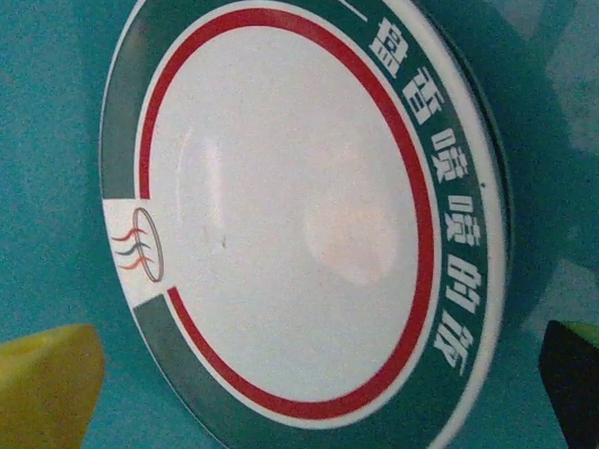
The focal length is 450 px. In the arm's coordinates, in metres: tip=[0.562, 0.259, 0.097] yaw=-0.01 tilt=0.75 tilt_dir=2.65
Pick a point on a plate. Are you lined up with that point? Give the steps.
Plate: pixel (297, 200)
Where the gripper would land if lowered straight down: (413, 289)
Gap right in the image ≈ -0.046 m
Gap up in the image ≈ 0.020 m
Image right, in the arm's axes = (cos(yaw), sin(yaw)) = (cos(-0.01), sin(-0.01)) = (1.000, -0.010)
Image up, in the arm's axes = (-sin(yaw), cos(yaw)) = (0.010, 1.000)
Move = gap right × image right + gap up × image up = -0.046 × (1.000, -0.010) + 0.020 × (0.010, 1.000) = (-0.046, 0.020) m
New position = tip + move = (0.562, 0.259) + (-0.046, 0.020) = (0.516, 0.279) m
Length of the move = √((-0.046)² + 0.020²) = 0.050 m
Lined up (within 0.02 m)? 0.050 ≥ 0.02, so no
